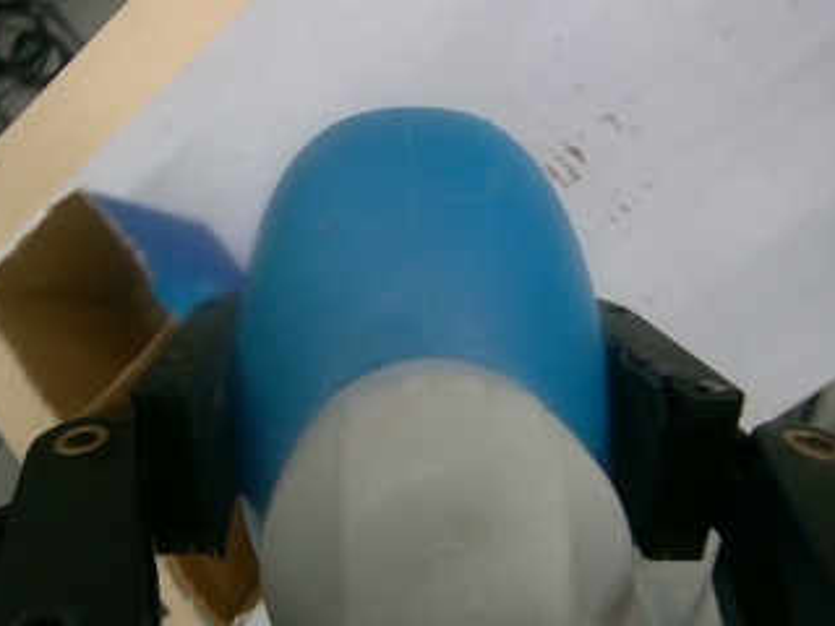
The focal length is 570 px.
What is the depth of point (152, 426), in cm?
7.1
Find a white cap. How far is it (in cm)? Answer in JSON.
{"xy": [447, 520], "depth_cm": 5.5}
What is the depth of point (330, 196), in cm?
8.5
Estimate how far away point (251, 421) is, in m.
0.082
